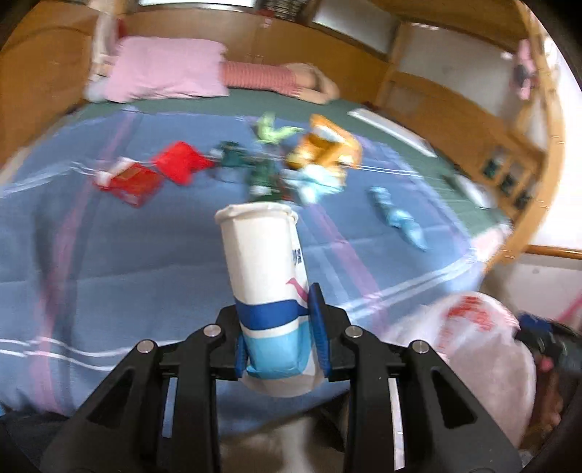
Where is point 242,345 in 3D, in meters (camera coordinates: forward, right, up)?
(0.076, -0.015, -0.041)

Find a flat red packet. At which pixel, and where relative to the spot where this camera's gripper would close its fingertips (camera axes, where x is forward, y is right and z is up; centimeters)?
(127,179), offset (10.3, -19.9, 10.6)

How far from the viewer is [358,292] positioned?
9.25 inches

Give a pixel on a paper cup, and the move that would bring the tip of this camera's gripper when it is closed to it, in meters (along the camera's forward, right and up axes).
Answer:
[267,287], offset (-0.052, -0.005, 0.016)

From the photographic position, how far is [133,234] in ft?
0.70

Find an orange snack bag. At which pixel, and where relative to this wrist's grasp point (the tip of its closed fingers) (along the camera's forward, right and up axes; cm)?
[323,149], offset (20.9, 6.8, 17.3)

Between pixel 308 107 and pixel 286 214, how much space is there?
0.94 meters

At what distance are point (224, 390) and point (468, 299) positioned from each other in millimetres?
282

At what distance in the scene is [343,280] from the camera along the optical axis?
241 mm

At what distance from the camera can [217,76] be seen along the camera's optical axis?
720 millimetres

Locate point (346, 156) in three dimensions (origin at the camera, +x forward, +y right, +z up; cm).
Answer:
(32.6, 10.2, 12.2)

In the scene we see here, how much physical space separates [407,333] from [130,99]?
3.091 ft

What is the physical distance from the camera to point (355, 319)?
0.21 meters

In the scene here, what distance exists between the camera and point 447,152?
1065mm

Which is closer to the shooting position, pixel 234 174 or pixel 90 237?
pixel 90 237

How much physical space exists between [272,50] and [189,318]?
1.50 metres

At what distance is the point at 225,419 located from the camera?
131 mm

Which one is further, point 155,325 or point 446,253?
point 446,253

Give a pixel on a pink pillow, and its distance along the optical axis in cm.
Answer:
(167,74), 57.2 cm

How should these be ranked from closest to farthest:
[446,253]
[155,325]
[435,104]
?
[155,325] < [446,253] < [435,104]

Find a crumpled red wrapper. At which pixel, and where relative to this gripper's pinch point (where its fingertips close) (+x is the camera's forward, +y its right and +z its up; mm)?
(180, 162), offset (147, -140, 136)

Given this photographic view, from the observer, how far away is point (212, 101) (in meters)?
0.64

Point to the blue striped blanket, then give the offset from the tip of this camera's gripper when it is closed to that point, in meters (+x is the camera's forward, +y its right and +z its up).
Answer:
[108,254], offset (0.055, -0.183, 0.014)
